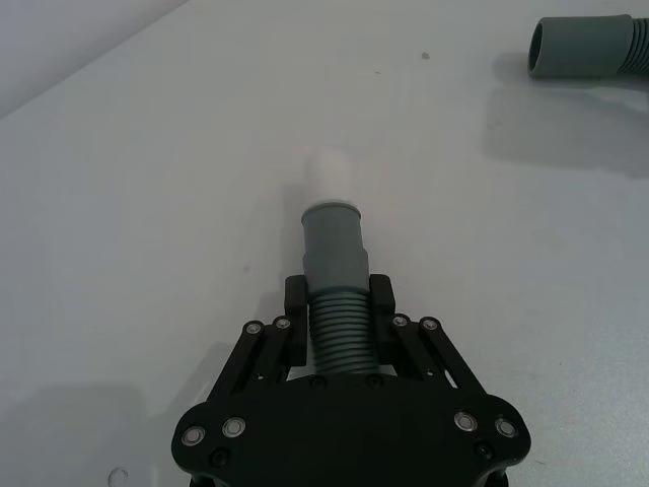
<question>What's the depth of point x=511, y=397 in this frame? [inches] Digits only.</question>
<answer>6.0</answer>
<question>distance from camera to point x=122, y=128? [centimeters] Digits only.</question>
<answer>24.9</answer>
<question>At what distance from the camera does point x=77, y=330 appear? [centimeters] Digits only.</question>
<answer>18.4</answer>
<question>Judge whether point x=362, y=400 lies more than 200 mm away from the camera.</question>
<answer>no</answer>
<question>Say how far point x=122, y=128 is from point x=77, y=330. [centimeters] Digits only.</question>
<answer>13.1</answer>
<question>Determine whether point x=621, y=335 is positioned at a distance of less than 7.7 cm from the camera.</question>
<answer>no</answer>
